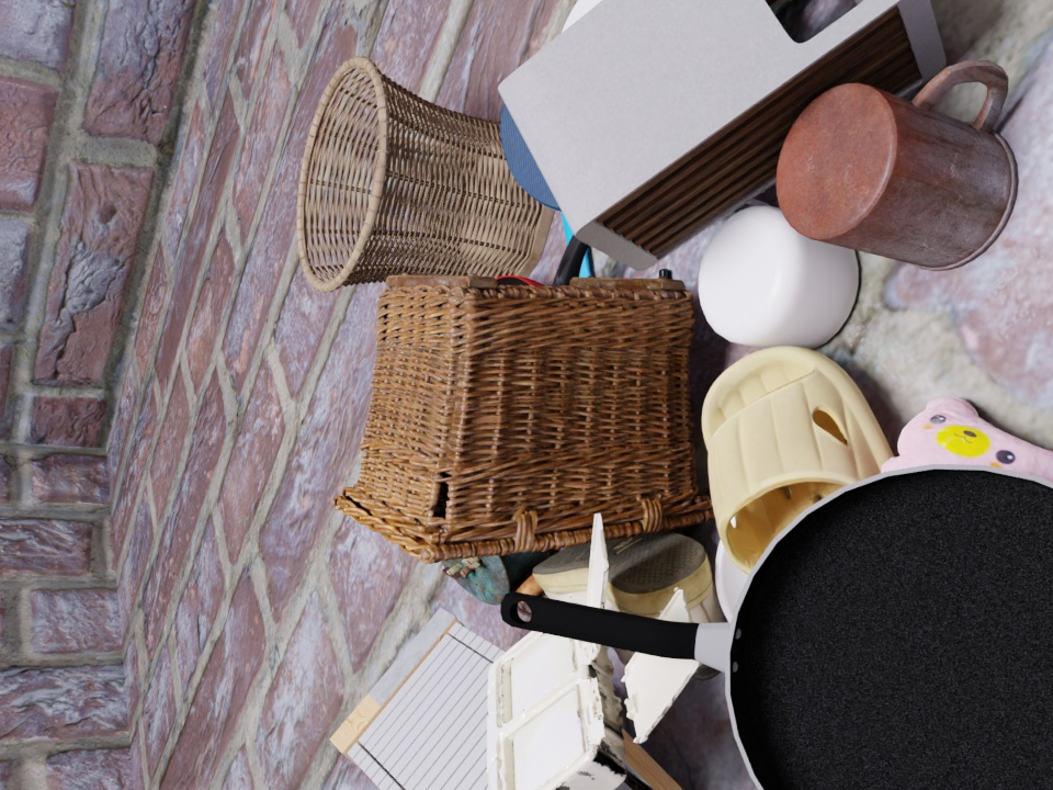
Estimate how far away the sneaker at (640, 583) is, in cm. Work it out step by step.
Opposite edges: (532, 568), (715, 591)
True size across the view ≈ 14.2 cm
Size in the image = √((715 − 532)² + (591 − 568)²) = 184 px
Focal length ≈ 1010 px
Distance from the camera = focal length × true size ÷ size in the image = 1010 × 14.2 ÷ 184 = 77.9 cm
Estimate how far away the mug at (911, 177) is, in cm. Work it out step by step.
Opposite edges: (776, 169), (1018, 169)
True size across the view ≈ 13.8 cm
Size in the image = 1018 − 776 = 242 px
Distance from the camera = focal length × true size ÷ size in the image = 1010 × 13.8 ÷ 242 = 57.6 cm
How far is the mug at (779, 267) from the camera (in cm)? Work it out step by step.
Opposite edges: (698, 276), (860, 276)
True size across the view ≈ 11.1 cm
Size in the image = 860 − 698 = 162 px
Distance from the camera = focal length × true size ÷ size in the image = 1010 × 11.1 ÷ 162 = 69.2 cm
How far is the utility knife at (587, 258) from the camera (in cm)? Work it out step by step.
Opposite edges: (563, 211), (585, 278)
True size across the view ≈ 6.6 cm
Size in the image = √((585 − 563)² + (278 − 211)²) = 71 px
Distance from the camera = focal length × true size ÷ size in the image = 1010 × 6.6 ÷ 71 = 93.9 cm
